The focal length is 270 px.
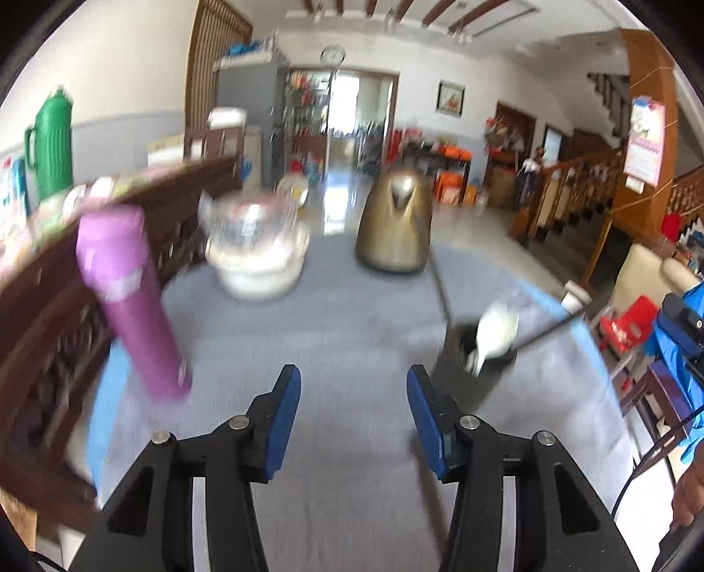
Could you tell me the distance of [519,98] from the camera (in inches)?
123.05

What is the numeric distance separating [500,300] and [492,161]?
4.84 metres

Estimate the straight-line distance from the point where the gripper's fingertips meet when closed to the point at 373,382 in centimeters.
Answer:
20.4

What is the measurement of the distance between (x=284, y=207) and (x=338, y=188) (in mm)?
3671

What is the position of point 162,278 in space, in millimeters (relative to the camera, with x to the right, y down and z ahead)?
(-378, -46, 445)

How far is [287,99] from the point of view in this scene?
2.74m

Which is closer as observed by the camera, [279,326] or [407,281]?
[279,326]

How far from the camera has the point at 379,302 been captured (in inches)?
18.08

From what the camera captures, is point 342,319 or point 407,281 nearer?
point 342,319

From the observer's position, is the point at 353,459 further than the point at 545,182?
No

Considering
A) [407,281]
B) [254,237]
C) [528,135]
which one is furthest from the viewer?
[528,135]

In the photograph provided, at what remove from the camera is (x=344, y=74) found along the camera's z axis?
125.12 inches

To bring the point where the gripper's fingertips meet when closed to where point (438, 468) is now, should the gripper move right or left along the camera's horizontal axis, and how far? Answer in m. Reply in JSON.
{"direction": "right", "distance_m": 0.025}

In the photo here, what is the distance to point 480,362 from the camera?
25.7cm

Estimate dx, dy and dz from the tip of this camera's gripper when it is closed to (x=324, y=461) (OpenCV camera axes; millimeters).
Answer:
(-26, 122, 102)

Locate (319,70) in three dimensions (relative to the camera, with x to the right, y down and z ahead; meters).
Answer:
(-0.502, -3.670, 3.090)

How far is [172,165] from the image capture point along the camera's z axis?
0.54 metres

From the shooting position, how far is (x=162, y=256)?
445mm

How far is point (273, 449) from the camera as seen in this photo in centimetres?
6.7

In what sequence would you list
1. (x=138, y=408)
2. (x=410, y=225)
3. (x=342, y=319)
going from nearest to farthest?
(x=138, y=408)
(x=342, y=319)
(x=410, y=225)

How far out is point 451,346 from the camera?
0.801 feet

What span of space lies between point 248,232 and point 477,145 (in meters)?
4.96

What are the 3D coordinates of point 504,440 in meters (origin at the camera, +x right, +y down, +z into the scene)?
(0.047, 0.043, 0.065)

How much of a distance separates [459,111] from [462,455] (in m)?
5.04

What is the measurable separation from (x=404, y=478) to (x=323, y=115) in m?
4.68

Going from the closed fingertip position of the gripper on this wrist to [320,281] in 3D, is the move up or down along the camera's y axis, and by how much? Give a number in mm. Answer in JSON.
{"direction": "up", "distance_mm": 72}

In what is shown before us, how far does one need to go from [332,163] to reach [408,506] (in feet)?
16.09
